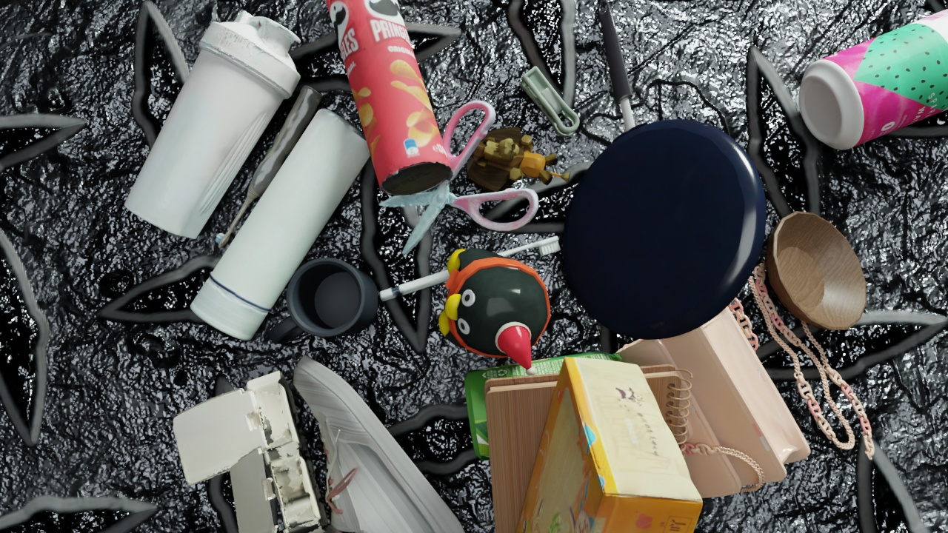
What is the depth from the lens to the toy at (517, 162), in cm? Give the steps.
Edge pixels: (466, 168), (557, 156)
Real size across the view ~ 8.8 cm
Size in pixels = sqrt((557 - 466)**2 + (168 - 156)**2) = 92 px
Focal length ~ 680 px
Depth = focal length * real size / size in pixels = 680 * 8.8 / 92 = 65.0 cm
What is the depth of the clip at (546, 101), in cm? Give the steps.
Edge pixels: (524, 72), (575, 132)
Real size across the view ~ 7.8 cm
Size in pixels = sqrt((575 - 524)**2 + (132 - 72)**2) = 79 px
Depth = focal length * real size / size in pixels = 680 * 7.8 / 79 = 67.1 cm
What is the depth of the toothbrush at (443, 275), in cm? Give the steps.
Edge pixels: (378, 294), (558, 243)
Real size across the view ~ 18.5 cm
Size in pixels = sqrt((558 - 378)**2 + (294 - 243)**2) = 187 px
Depth = focal length * real size / size in pixels = 680 * 18.5 / 187 = 67.3 cm
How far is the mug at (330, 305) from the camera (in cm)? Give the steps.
Edge pixels: (268, 335), (377, 288)
Real size across the view ~ 11.2 cm
Size in pixels = sqrt((377 - 268)**2 + (335 - 288)**2) = 119 px
Depth = focal length * real size / size in pixels = 680 * 11.2 / 119 = 64.0 cm
